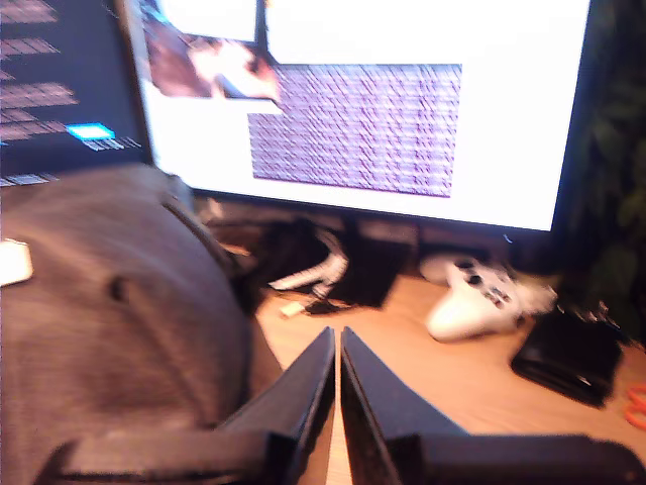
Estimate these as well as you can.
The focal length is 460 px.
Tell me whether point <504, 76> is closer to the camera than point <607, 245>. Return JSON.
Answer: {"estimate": true}
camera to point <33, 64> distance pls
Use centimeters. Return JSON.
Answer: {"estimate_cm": 61.1}
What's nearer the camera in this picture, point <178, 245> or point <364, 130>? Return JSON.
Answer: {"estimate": "point <178, 245>"}
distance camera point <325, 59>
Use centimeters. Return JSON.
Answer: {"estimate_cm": 52.4}
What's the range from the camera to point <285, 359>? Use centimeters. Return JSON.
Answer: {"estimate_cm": 52.8}
